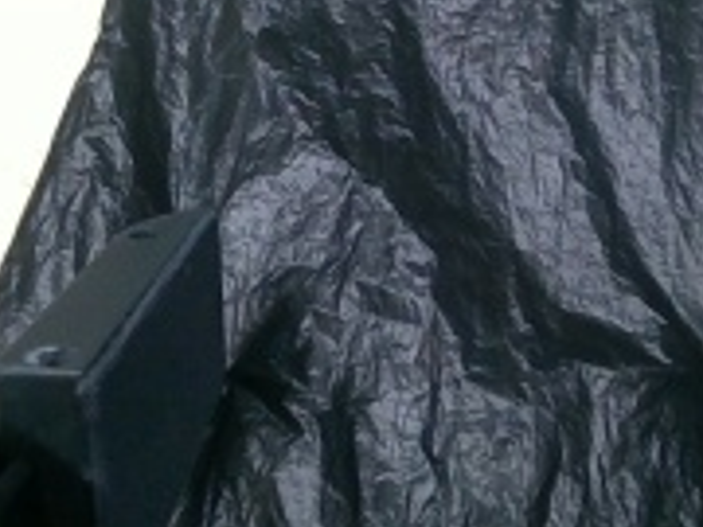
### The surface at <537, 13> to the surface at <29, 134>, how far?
7.8 cm

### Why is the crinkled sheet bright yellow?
The crinkled sheet isn't yellow; it's black or dark grey.

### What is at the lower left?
A dark, angular block, likely part of the gripper

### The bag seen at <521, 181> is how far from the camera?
11.7 cm

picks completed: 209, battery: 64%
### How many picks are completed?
209 picks

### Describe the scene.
A dark, shiny, crinkled plastic-like sheet fills most of the view, falling in folds. A dark, hard-edged block juts in at the lower left, and a pale patch shows in the upper left corner.

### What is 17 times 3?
51

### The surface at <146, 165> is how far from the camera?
11.1 cm

